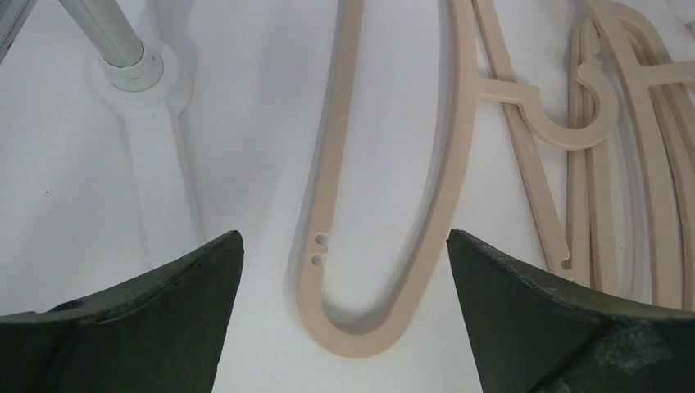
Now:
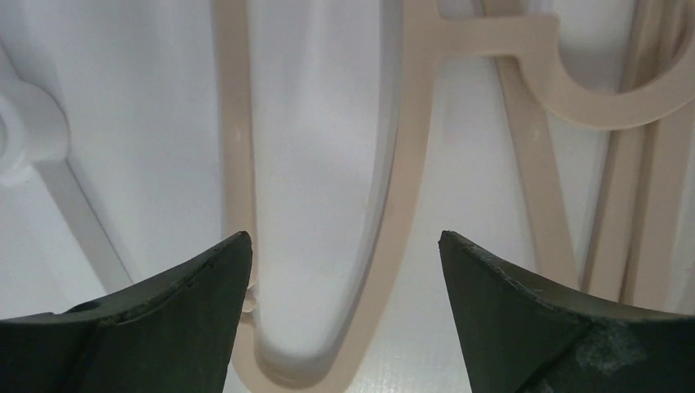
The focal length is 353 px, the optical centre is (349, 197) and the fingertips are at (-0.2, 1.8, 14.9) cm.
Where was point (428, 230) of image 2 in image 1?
[467, 207]
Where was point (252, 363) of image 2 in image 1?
[317, 307]
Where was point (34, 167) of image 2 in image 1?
[166, 107]
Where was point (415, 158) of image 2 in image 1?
[463, 154]
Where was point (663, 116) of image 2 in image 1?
[596, 143]
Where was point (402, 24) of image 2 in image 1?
[457, 74]
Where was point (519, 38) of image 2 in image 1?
[520, 94]
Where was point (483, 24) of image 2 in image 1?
[501, 83]
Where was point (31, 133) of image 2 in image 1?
[177, 81]
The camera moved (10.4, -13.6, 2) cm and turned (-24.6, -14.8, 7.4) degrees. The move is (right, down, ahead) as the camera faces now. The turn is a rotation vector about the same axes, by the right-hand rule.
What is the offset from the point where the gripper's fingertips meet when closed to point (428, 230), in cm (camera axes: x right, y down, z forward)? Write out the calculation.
Same point in image 1: (467, 207)
Lens distortion: small
Without the rotation = (467, 207) rotated by (24.6, 14.8, -7.4) degrees = (591, 9)
Parallax in y = 9 − 230 = -221 px
Pixels from centre = 9 − 197 = -188 px
Depth = (focal length × move down − pixels from centre × move ahead) / parallax = (353 × (-13.6) − (-188) × 2) / (-221) = (-4800.8 − (-376)) / (-221) = -4424.8 / (-221) = 20.0 cm
Right of the camera = (x − centre x) × depth / focal length = (428 − 349) × 20.0 / 353 = 4.5 cm
Down from the camera = (y − centre y) × depth / focal length = (230 − 197) × 20.0 / 353 = 1.9 cm
Offset = (right, down, depth) − fingertips = (4.5, 1.9, 20.0) − (-0.2, 1.8, 14.9) = (4.7, 0.1, 5.1) cm
Between the fingers? no
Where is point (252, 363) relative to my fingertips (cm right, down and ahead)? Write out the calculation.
Same point in image 1: (317, 307)
Lens distortion: small
Without the rotation = (317, 307) rotated by (24.6, 14.8, -7.4) degrees = (414, 149)
Parallax in y = 149 − 363 = -214 px
Pixels from centre = 149 − 197 = -48 px
Depth = (focal length × move down − pixels from centre × move ahead) / parallax = (353 × (-13.6) − (-48) × 2) / (-214) = (-4800.8 − (-96)) / (-214) = -4704.8 / (-214) = 22.0 cm
Right of the camera = (x − centre x) × depth / focal length = (252 − 349) × 22.0 / 353 = -6.0 cm
Down from the camera = (y − centre y) × depth / focal length = (363 − 197) × 22.0 / 353 = 10.3 cm
Offset = (right, down, depth) − fingertips = (-6.0, 10.3, 22.0) − (-0.2, 1.8, 14.9) = (-5.8, 8.5, 7.1) cm
Between the fingers? no
